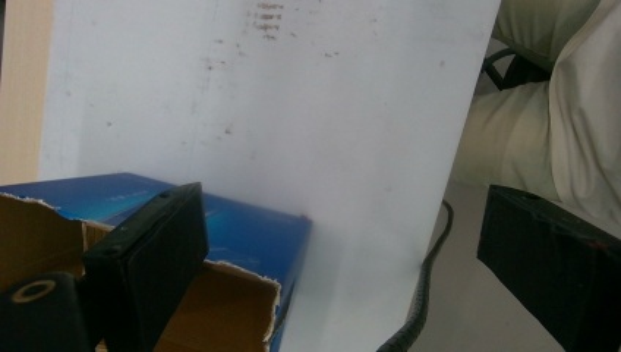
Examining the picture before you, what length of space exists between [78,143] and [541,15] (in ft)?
2.123

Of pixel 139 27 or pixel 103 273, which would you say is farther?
pixel 139 27

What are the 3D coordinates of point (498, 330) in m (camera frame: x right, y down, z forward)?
(0.605, 0.497, 1.017)

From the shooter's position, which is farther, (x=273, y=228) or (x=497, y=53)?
(x=497, y=53)

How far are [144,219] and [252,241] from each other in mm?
209

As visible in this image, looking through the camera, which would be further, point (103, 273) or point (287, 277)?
point (287, 277)

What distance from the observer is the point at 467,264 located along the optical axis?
985 mm

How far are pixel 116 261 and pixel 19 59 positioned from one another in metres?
0.503

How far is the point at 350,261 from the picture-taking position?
37.4 cm

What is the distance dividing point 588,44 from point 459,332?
93.8 centimetres

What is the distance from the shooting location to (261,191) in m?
0.378

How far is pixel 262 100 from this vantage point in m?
0.365

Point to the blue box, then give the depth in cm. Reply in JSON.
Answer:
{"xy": [240, 235], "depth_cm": 28.5}

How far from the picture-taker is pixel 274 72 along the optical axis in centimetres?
36.0

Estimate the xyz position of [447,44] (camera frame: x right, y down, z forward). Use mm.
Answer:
(144, -139, 335)

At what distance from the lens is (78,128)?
40.1 cm

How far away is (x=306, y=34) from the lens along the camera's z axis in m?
0.351

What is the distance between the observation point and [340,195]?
36.7 cm
